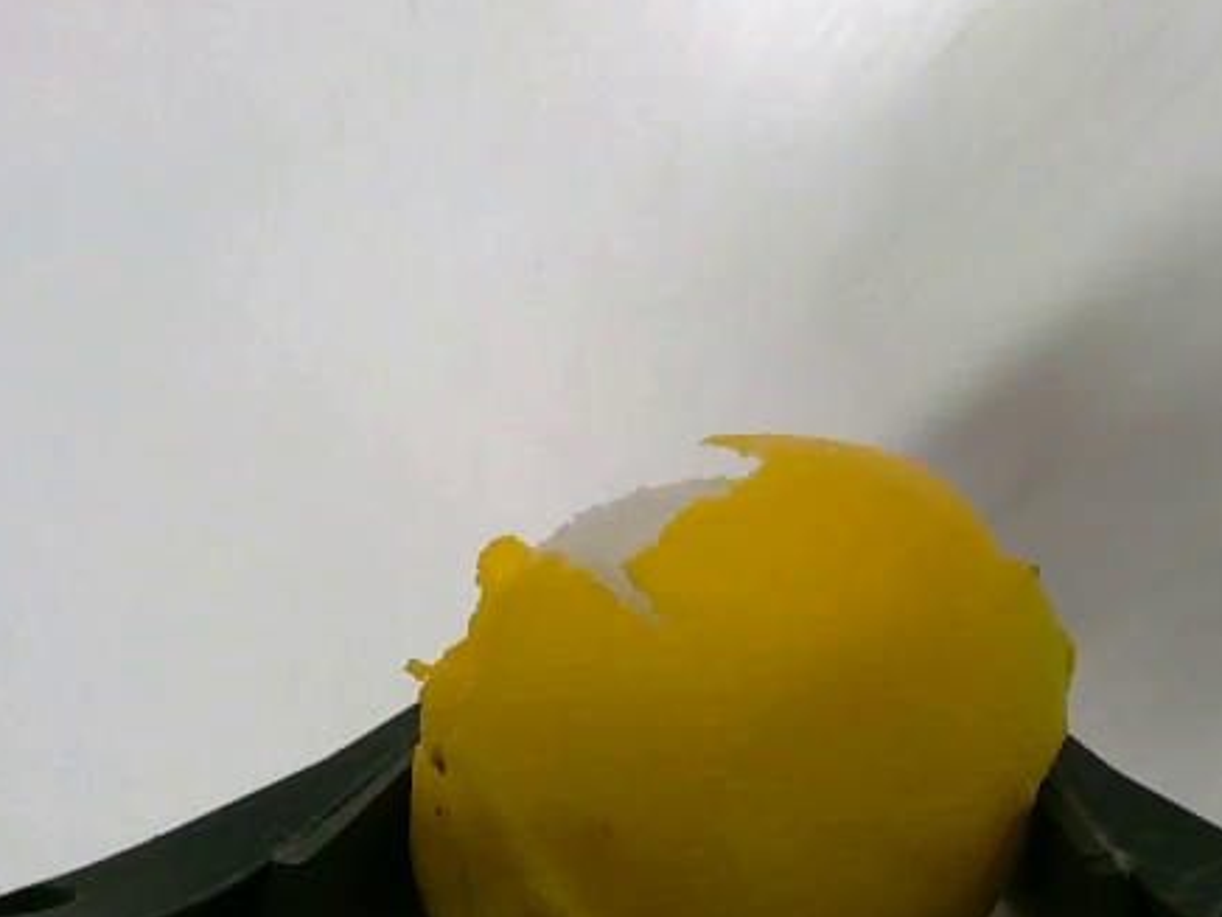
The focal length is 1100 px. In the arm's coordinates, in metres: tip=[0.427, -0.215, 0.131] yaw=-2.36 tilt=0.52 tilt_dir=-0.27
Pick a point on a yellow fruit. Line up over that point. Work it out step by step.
Yellow fruit: at (746, 724)
Spot straight below the gripper: (732, 703)
Gap right in the picture ~ 0.017 m
Gap up in the picture ~ 0.028 m
Picture right, in the arm's axes = (cos(yaw), sin(yaw)) = (cos(-2.36), sin(-2.36)) = (-0.710, -0.704)
Picture up, in the arm's axes = (-sin(yaw), cos(yaw)) = (0.704, -0.710)
Move = gap right * picture right + gap up * picture up = 0.017 * (-0.710, -0.704) + 0.028 * (0.704, -0.710) = (0.008, -0.032) m
New position = tip + move = (0.427, -0.215) + (0.008, -0.032) = (0.435, -0.247) m
Length of the move = sqrt(0.008**2 + (-0.032)**2) = 0.033 m
Already lined up (within 0.02 m)? 0.033 >= 0.02, so no
